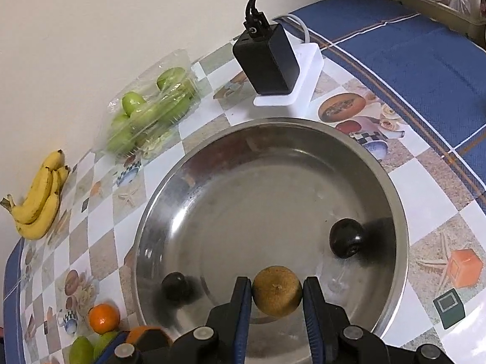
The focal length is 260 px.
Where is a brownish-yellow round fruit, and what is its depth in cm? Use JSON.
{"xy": [276, 287], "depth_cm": 12.0}
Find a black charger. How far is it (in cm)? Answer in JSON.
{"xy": [264, 53], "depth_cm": 18.8}
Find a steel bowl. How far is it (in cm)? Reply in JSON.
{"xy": [257, 197], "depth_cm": 23.4}
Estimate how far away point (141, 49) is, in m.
0.335
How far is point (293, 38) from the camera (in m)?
0.323
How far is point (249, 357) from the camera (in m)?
0.182
